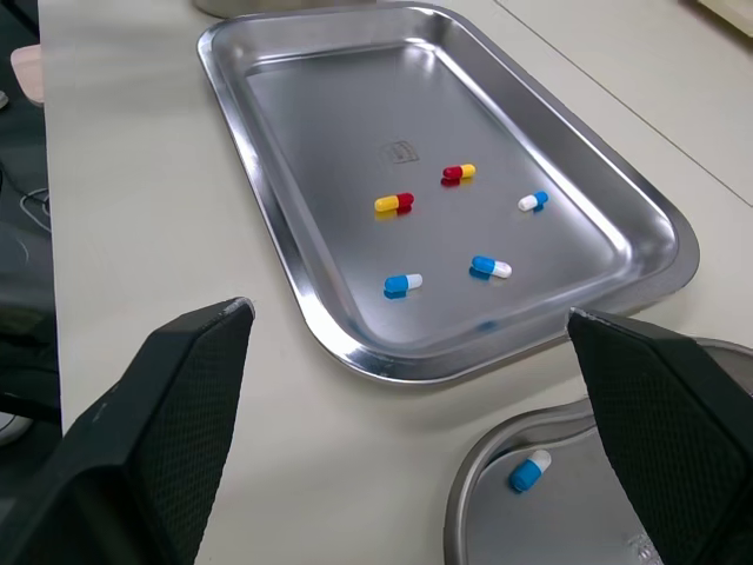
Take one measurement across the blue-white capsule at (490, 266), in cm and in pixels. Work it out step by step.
Physical span ≈ 2.0 cm
Endpoints: (472, 261), (510, 272)
Span in pixels = √((510 - 472)² + (272 - 261)²) = 40 px
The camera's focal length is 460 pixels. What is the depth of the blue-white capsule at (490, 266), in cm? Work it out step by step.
Distance from the camera = focal length · physical span / span in pixels = 460 · 2.0 / 40 = 23.0 cm
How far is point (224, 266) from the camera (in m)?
0.226
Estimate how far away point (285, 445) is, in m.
0.177
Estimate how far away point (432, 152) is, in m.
0.292
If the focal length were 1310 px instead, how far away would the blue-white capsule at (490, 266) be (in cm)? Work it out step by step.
Distance from the camera = focal length · physical span / span in pixels = 1310 · 2.0 / 40 = 65.5 cm
